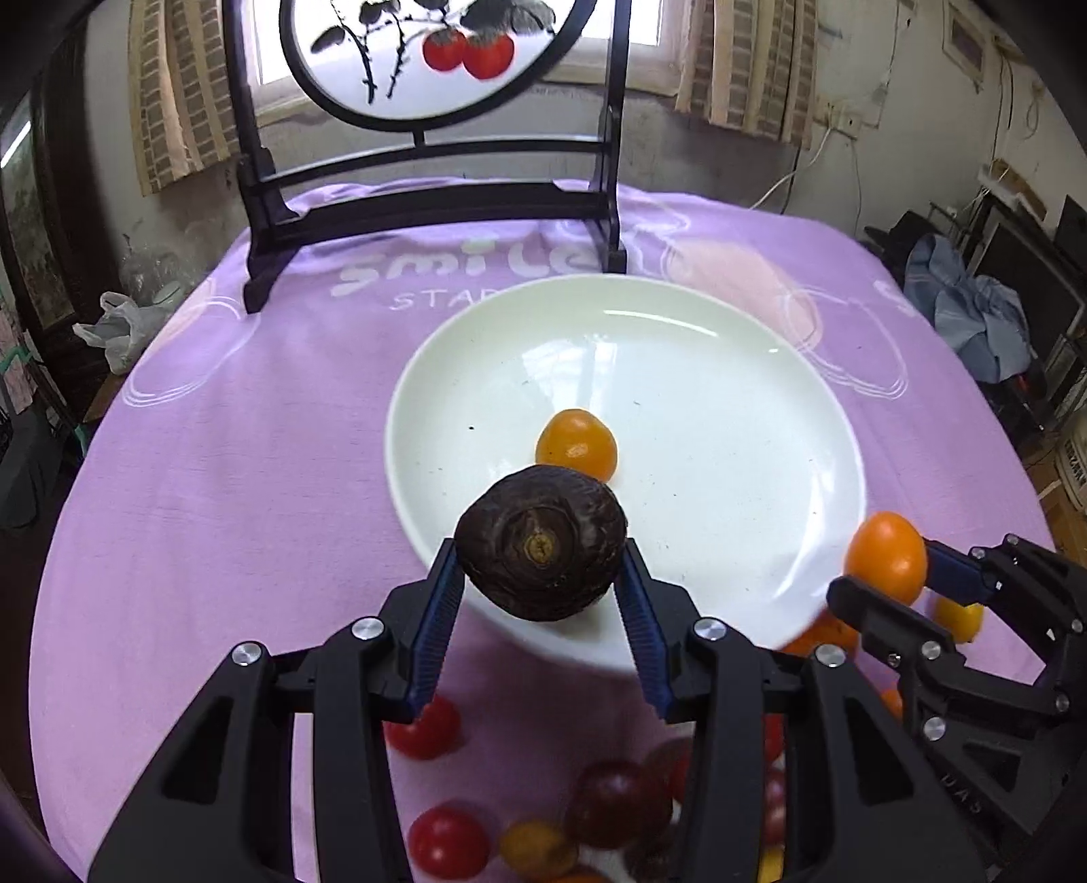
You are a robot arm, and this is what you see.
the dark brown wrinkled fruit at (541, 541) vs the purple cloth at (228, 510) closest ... The dark brown wrinkled fruit.
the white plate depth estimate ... 20.7 centimeters.
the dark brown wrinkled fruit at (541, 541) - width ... 4.5 centimeters.
